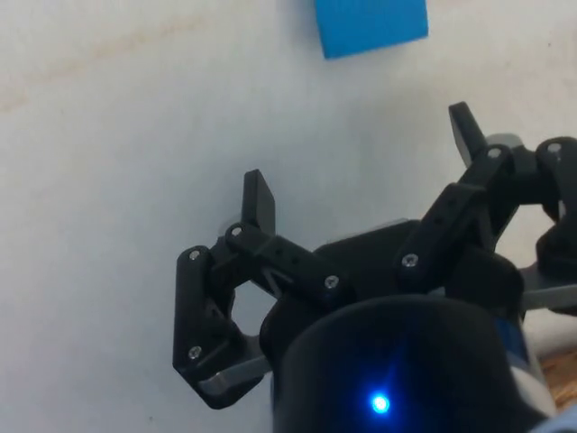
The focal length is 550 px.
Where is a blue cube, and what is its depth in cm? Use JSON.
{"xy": [353, 26], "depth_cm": 24.9}
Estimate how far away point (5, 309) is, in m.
0.401
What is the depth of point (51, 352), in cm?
42.3
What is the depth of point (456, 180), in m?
0.346
